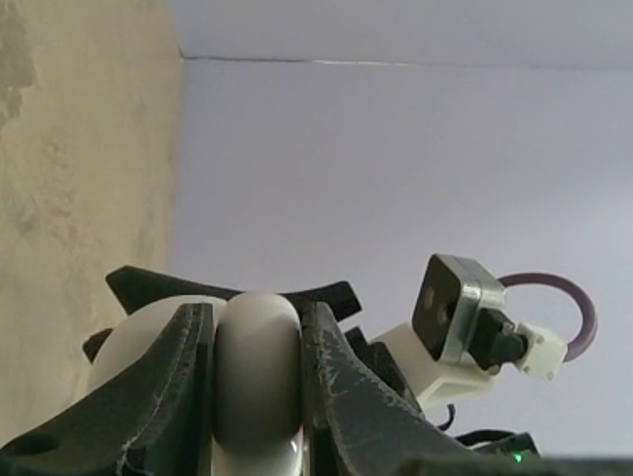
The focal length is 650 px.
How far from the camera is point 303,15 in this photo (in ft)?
2.73

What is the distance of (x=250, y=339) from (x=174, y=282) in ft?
0.66

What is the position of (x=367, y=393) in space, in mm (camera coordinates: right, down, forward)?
(7, 22, 93)

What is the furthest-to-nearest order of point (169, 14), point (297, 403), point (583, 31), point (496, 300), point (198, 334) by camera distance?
1. point (583, 31)
2. point (169, 14)
3. point (496, 300)
4. point (198, 334)
5. point (297, 403)

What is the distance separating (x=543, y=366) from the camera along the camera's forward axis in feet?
0.95

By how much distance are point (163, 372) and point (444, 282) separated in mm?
221

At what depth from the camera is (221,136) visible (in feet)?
3.00

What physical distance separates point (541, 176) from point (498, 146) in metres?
0.07

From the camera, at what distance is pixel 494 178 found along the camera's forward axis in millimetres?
931

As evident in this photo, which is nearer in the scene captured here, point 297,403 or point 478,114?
point 297,403

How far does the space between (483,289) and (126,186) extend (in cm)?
40.2

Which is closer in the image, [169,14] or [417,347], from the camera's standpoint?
[417,347]

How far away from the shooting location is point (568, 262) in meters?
0.91

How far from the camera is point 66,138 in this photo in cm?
42.5

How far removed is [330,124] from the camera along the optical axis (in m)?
0.93

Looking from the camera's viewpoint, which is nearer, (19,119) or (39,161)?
(19,119)

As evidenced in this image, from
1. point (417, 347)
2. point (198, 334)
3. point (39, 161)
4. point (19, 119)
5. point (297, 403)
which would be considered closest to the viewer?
point (297, 403)

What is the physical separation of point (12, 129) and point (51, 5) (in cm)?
9.8

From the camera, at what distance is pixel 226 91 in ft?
3.06

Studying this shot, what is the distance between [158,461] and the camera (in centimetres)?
6.4

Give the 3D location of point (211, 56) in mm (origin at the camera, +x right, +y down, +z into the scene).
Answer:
(-153, -265, 933)

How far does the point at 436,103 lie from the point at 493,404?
0.43 m

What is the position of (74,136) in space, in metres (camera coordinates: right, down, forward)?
(-0.167, -0.070, 0.441)
